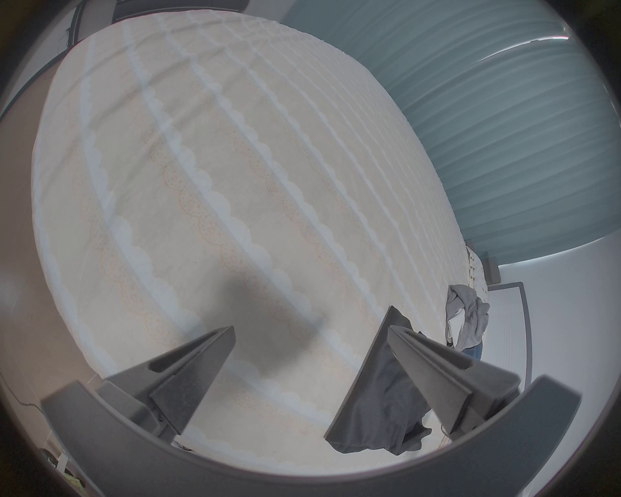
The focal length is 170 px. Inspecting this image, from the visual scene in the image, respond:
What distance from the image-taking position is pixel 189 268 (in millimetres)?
108

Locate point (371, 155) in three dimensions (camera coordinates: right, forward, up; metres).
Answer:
(0.128, 0.308, 0.190)

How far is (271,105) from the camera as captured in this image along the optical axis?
185mm

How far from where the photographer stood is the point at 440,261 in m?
0.45

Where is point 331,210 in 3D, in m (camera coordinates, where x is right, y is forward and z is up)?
(0.028, 0.205, 0.046)

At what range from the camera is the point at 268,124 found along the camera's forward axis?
0.18 metres

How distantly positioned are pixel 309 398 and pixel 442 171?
5.388 ft

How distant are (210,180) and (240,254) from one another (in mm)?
71

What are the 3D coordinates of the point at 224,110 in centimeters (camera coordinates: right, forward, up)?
(-9.7, 14.5, 15.8)

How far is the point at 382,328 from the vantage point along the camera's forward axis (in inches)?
8.27

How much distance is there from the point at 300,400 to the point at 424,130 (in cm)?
165.5

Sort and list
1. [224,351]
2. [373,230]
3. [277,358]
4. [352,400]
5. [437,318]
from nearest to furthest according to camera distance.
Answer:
[224,351] < [277,358] < [352,400] < [373,230] < [437,318]

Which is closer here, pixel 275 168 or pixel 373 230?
pixel 275 168

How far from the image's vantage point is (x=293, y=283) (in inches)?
6.12

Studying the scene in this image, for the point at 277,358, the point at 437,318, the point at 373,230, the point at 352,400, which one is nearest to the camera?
the point at 277,358

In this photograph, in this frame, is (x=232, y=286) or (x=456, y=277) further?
(x=456, y=277)

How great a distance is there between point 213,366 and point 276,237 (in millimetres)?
114

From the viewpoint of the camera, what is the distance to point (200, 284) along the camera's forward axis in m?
0.11

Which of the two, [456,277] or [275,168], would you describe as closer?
[275,168]

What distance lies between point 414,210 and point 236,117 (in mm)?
428

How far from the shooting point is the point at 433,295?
36.4cm

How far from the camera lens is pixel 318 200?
0.20 metres

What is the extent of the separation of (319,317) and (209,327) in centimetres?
10.2
